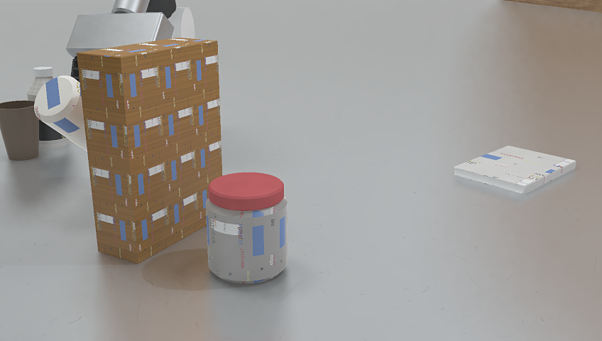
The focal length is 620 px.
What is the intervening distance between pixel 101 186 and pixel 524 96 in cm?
115.7

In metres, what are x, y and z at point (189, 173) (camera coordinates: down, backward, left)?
(0.004, -0.725, 0.129)

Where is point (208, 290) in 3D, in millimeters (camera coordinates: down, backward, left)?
(120, -620, 92)

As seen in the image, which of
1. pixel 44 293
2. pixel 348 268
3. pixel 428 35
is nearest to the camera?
pixel 44 293

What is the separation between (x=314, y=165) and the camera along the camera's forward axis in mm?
1002

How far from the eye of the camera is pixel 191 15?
1.09m

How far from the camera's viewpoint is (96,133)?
0.65m

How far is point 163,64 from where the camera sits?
0.66 meters

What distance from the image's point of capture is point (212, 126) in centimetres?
74.8

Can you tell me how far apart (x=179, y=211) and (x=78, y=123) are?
167 mm

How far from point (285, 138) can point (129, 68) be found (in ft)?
1.83

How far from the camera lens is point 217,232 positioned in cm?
62.0

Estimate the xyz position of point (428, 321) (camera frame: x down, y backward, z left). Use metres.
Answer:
(0.138, -0.570, -0.117)

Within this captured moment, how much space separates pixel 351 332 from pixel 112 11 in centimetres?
55.9

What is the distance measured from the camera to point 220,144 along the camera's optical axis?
2.521 feet

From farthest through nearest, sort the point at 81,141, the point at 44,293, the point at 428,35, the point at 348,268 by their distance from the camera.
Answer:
the point at 428,35 > the point at 81,141 > the point at 348,268 > the point at 44,293

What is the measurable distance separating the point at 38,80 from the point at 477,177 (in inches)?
29.00

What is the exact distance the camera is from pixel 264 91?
155.4 cm

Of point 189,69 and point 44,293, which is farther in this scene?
point 189,69

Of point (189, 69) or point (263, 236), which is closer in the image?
point (263, 236)

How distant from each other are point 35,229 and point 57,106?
15.3 centimetres

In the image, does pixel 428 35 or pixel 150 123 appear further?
pixel 428 35

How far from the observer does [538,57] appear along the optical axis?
7.010 feet
